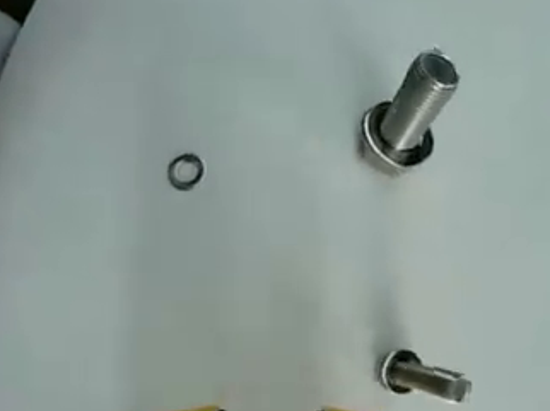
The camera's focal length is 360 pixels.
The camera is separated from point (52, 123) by 18.1 centimetres.
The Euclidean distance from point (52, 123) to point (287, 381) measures 18.9 centimetres.
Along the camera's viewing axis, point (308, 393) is 13.8 centimetres out.
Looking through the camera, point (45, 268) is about 15.3 centimetres away.
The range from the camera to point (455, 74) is 11.7 centimetres.
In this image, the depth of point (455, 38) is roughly 21.3 centimetres.
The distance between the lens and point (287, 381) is 14.0 centimetres.
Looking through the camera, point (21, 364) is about 13.6 centimetres away.
